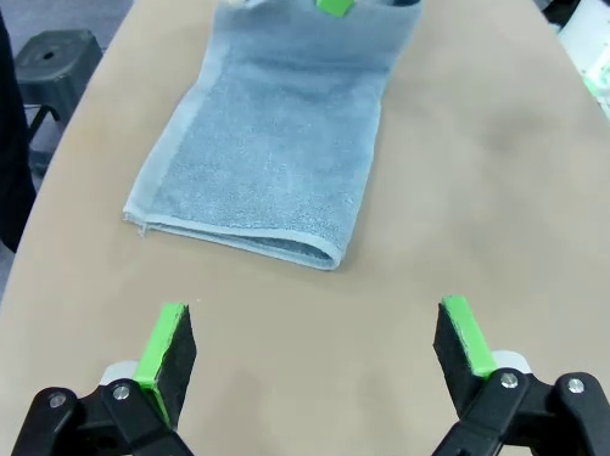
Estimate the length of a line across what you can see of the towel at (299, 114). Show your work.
Actual size ≈ 18.1 cm
Endpoints: (196, 82), (375, 138)
Apparent size = √((375 - 196)² + (138 - 82)²) = 188 px
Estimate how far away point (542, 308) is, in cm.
30.6
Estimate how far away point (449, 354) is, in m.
0.119
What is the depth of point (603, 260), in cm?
33.8
